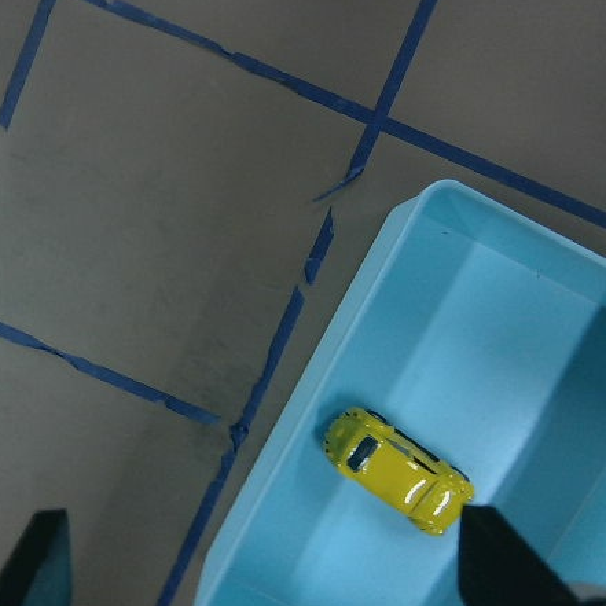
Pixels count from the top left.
L/R offset to the yellow car at x=370, y=452: Right 9 cm
tool tip to the yellow car at x=370, y=452 along axis: 25 cm
